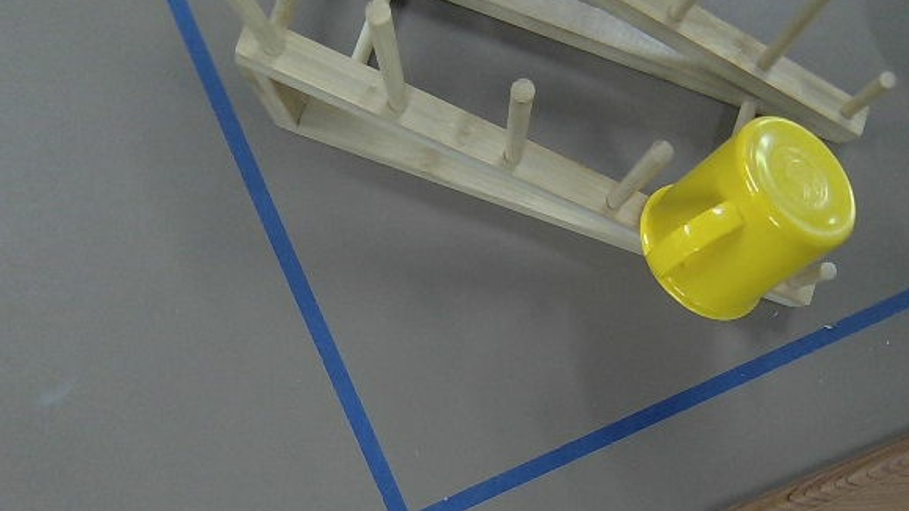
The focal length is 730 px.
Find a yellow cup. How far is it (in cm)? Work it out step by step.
Pixel: (765, 206)
Endpoints: (661, 282), (833, 155)
Apparent size = √((833 - 661)² + (282 - 155)²) = 214 px
True size ≈ 9.3 cm
Distance = focal length · true size / apparent size = 730 · 9.3 / 214 = 31.7 cm
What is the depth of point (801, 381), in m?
0.417
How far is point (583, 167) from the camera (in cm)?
35.8
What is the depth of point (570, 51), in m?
0.418
